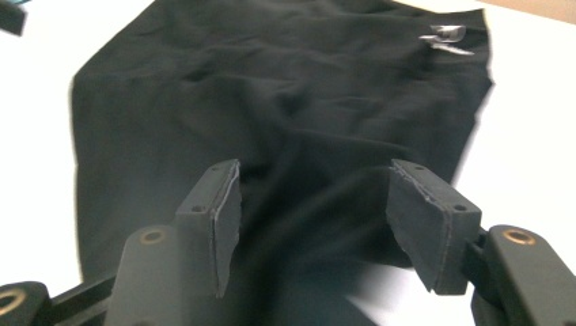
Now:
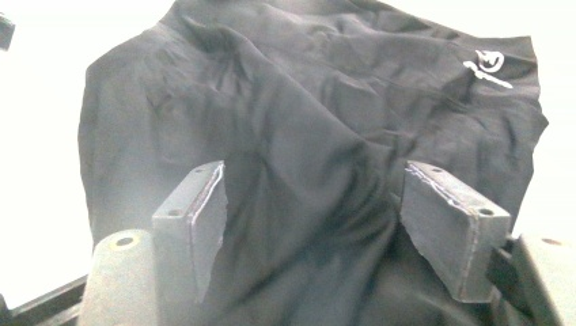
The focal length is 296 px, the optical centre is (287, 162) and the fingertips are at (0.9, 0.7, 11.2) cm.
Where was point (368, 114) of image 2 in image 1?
[339, 85]
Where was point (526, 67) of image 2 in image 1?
[479, 36]
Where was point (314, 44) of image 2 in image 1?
[290, 28]
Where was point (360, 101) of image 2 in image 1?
[331, 74]
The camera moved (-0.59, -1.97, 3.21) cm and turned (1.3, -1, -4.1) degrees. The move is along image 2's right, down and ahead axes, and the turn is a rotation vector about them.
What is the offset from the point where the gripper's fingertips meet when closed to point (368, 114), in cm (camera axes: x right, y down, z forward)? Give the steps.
Same point in image 1: (339, 85)
Lens distortion: small
Corrected for the turn = (339, 85) rotated by (-1.3, 1, 4.1) degrees = (349, 96)
Shift in x = 349 - 368 = -19 px
Pixels from centre = 349 - 287 = 62 px
Depth = (focal length * move right - pixels from centre * move ahead) / shift = (296 * (-0.59) - 62 * 3.21) / (-19) = (-174.64 - 199.02) / (-19) = -373.66 / (-19) = 19.7 cm
Right of the camera = (x - centre x) * depth / focal length = (368 - 287) * 19.7 / 296 = 5.4 cm
Down from the camera = (y - centre y) * depth / focal length = (114 - 162) * 19.7 / 296 = -3.2 cm
Offset = (right, down, depth) - fingertips = (5.4, -3.2, 19.7) - (0.9, 0.7, 11.2) = (4.5, -3.9, 8.5) cm
Between the fingers? no
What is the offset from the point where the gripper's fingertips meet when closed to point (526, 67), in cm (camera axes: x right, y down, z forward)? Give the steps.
Same point in image 1: (479, 36)
Lens distortion: small
Corrected for the turn = (479, 36) rotated by (-1.3, 1, 4.1) degrees = (493, 57)
Shift in x = 493 - 526 = -33 px
Pixels from centre = 493 - 287 = 206 px
Depth = (focal length * move right - pixels from centre * move ahead) / shift = (296 * (-0.59) - 206 * 3.21) / (-33) = (-174.64 - 661.26) / (-33) = -835.9 / (-33) = 25.3 cm
Right of the camera ~ 20.6 cm
Down from the camera ~ -8.2 cm
Offset = (right, down, depth) - fingertips = (20.6, -8.2, 25.3) - (0.9, 0.7, 11.2) = (19.7, -8.9, 14.1) cm
Between the fingers? no
